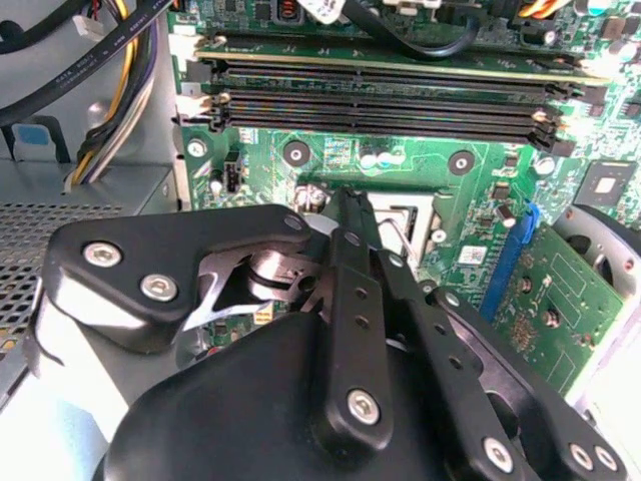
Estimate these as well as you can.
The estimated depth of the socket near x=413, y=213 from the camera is 19 cm.
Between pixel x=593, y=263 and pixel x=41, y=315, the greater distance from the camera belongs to pixel x=593, y=263.
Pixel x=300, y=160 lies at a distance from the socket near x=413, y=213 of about 6 cm.
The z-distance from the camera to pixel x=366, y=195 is 16 cm.
